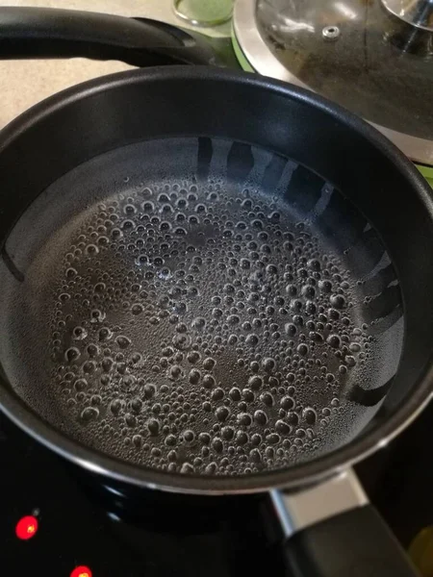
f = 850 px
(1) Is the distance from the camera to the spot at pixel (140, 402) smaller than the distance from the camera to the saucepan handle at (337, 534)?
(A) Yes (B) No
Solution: (B)
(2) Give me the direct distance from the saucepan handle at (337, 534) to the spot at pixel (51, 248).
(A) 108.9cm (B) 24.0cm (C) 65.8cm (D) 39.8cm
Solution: (B)
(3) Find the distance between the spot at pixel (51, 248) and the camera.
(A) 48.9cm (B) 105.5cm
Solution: (A)
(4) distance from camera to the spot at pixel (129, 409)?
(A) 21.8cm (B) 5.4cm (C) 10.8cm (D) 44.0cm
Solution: (D)
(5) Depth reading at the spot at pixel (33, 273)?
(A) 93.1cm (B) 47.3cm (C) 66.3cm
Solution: (B)
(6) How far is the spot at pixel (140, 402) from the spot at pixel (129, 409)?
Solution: 0.7cm
